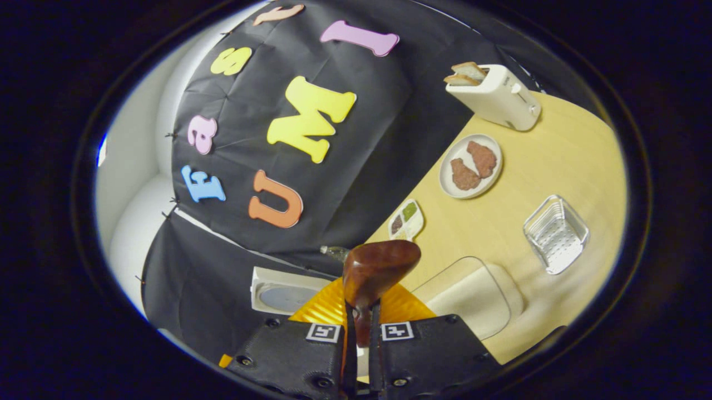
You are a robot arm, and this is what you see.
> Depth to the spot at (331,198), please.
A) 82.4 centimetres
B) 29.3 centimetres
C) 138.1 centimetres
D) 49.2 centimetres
A
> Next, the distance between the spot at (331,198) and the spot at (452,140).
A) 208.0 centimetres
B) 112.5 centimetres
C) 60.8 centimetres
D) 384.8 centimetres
C
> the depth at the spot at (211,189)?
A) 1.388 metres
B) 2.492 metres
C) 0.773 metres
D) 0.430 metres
C
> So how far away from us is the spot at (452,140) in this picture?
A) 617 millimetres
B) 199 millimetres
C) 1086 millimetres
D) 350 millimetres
A
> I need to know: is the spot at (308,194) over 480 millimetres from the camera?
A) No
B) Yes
B
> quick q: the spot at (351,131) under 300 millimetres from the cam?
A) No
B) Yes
A
